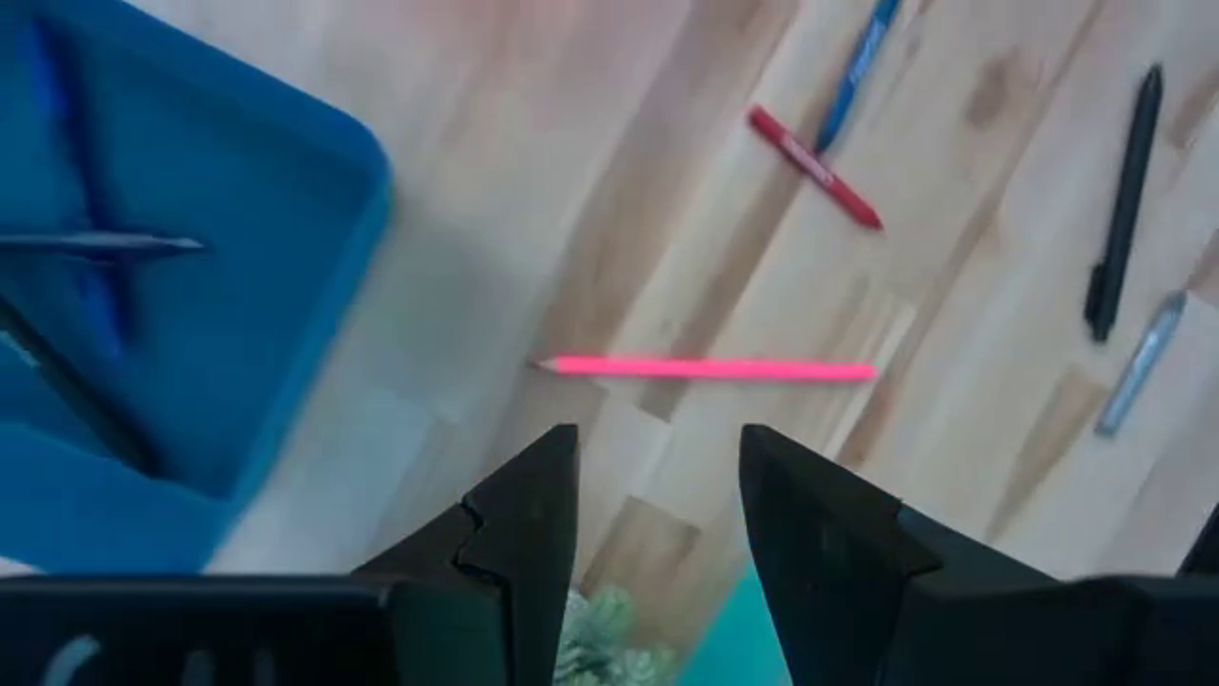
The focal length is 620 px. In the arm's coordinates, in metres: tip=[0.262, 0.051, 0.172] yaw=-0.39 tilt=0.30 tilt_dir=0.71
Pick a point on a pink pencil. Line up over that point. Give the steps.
Pink pencil: at (574, 364)
Spot straight below the gripper: (582, 358)
Offset right in the image ~ -0.004 m
Offset up in the image ~ -0.003 m
Image right, in the arm's axes = (cos(yaw), sin(yaw)) = (cos(-0.39), sin(-0.39)) = (0.925, -0.380)
Image up, in the arm's axes = (-sin(yaw), cos(yaw)) = (0.380, 0.925)
Move = offset right * image right + offset up * image up = -0.004 * (0.925, -0.380) + (-0.003) * (0.380, 0.925) = (-0.005, -0.001) m
Goal = tip + move = (0.262, 0.051) + (-0.005, -0.001) = (0.257, 0.050) m
Distance to move = sqrt((-0.005)**2 + (-0.001)**2) = 0.005 m
Lined up already (within 0.02 m)? 0.005 < 0.02, so yes
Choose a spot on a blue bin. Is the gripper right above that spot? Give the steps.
Blue bin: at (242, 168)
Spot straight below the gripper: (582, 358)
Offset right in the image ~ -0.147 m
Offset up in the image ~ 0.086 m
Image right, in the arm's axes = (cos(yaw), sin(yaw)) = (cos(-0.39), sin(-0.39)) = (0.925, -0.380)
Image up, in the arm's axes = (-sin(yaw), cos(yaw)) = (0.380, 0.925)
Move = offset right * image right + offset up * image up = -0.147 * (0.925, -0.380) + 0.086 * (0.380, 0.925) = (-0.103, 0.135) m
Goal = tip + move = (0.262, 0.051) + (-0.103, 0.135) = (0.159, 0.186) m
Distance to move = sqrt((-0.103)**2 + 0.135**2) = 0.170 m
Lined up (within 0.02 m)? 0.170 >= 0.02, so no
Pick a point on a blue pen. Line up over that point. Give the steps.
Blue pen: at (865, 50)
Spot straight below the gripper: (582, 358)
Offset right in the image ~ 0.138 m
Offset up in the image ~ 0.146 m
Image right, in the arm's axes = (cos(yaw), sin(yaw)) = (cos(-0.39), sin(-0.39)) = (0.925, -0.380)
Image up, in the arm's axes = (-sin(yaw), cos(yaw)) = (0.380, 0.925)
Move = offset right * image right + offset up * image up = 0.138 * (0.925, -0.380) + 0.146 * (0.380, 0.925) = (0.183, 0.083) m
Goal = tip + move = (0.262, 0.051) + (0.183, 0.083) = (0.445, 0.134) m
Distance to move = sqrt(0.183**2 + 0.083**2) = 0.201 m
Lined up already (within 0.02 m)? 0.201 >= 0.02, so no
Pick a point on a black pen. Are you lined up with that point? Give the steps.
Black pen: at (1111, 269)
Spot straight below the gripper: (582, 358)
Offset right in the image ~ 0.283 m
Offset up in the image ~ 0.042 m
Image right, in the arm's axes = (cos(yaw), sin(yaw)) = (cos(-0.39), sin(-0.39)) = (0.925, -0.380)
Image up, in the arm's axes = (-sin(yaw), cos(yaw)) = (0.380, 0.925)
Move = offset right * image right + offset up * image up = 0.283 * (0.925, -0.380) + 0.042 * (0.380, 0.925) = (0.278, -0.069) m
Goal = tip + move = (0.262, 0.051) + (0.278, -0.069) = (0.540, -0.018) m
Distance to move = sqrt(0.278**2 + (-0.069)**2) = 0.286 m
Lined up (within 0.02 m)? 0.286 >= 0.02, so no
